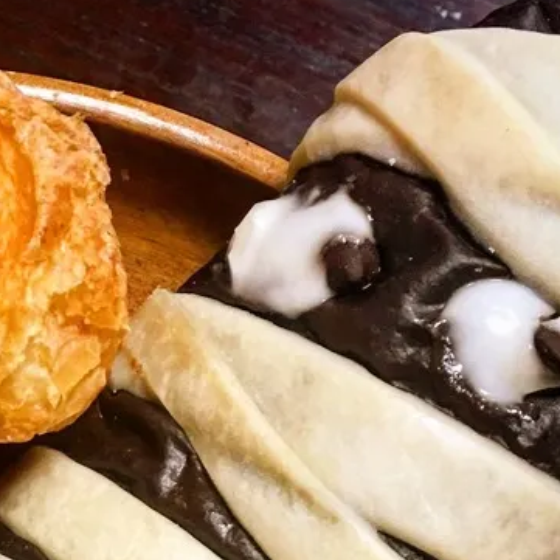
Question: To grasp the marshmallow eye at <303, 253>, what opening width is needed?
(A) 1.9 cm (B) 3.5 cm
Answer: A

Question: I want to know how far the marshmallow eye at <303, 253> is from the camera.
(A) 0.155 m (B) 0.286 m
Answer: B

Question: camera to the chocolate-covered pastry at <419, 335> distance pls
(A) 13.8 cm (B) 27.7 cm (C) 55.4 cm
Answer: B

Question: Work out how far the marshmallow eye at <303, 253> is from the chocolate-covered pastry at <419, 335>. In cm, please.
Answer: 1.9 cm

